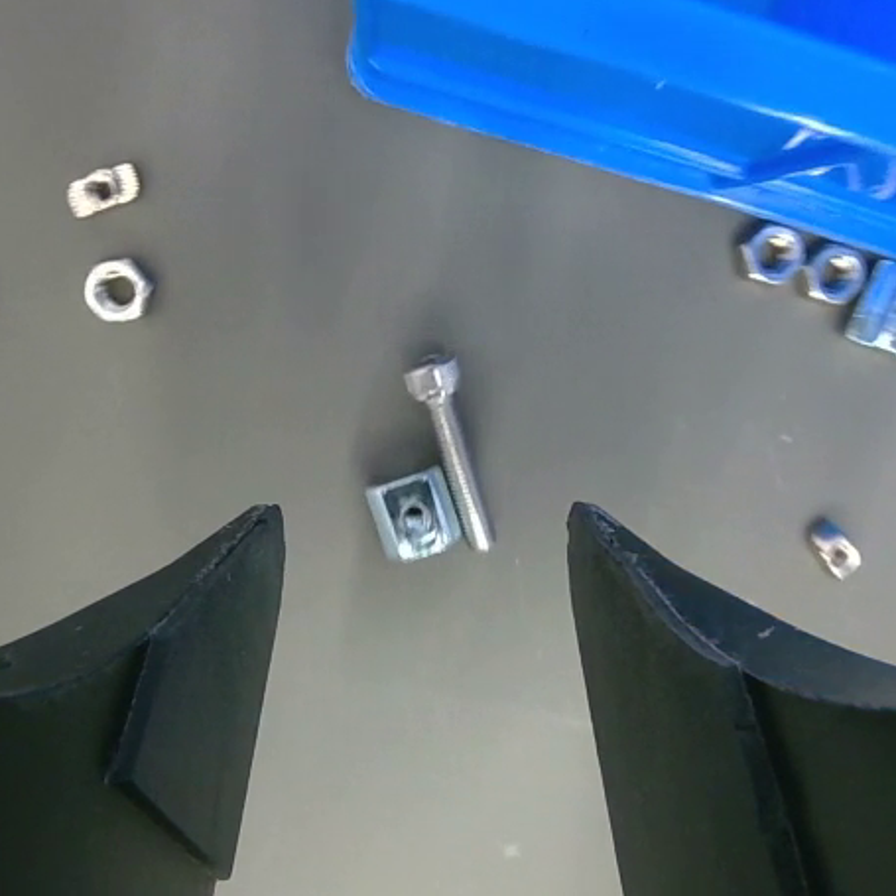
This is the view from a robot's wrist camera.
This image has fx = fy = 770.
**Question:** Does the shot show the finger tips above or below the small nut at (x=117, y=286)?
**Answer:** Below

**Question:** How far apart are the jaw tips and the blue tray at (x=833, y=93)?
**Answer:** Around 9.6 cm

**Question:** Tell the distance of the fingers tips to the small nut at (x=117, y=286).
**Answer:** Around 8.9 cm

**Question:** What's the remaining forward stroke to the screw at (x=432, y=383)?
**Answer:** Around 4.0 cm

